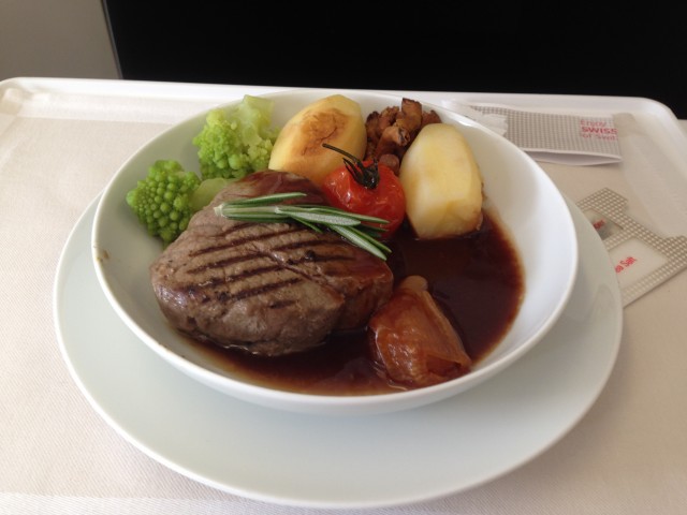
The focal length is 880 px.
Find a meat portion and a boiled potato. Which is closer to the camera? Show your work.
Meat portion: at (266, 276), depth: about 31.0 cm
Boiled potato: at (441, 184), depth: about 36.6 cm
Comparison: 31.0 < 36.6
Closer to the camera: meat portion
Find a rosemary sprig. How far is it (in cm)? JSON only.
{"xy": [309, 218], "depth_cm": 32.4}
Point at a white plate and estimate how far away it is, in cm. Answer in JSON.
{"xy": [338, 443], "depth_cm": 28.6}
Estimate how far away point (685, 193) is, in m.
0.404
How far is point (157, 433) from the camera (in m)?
0.284
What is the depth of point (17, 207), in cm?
39.3
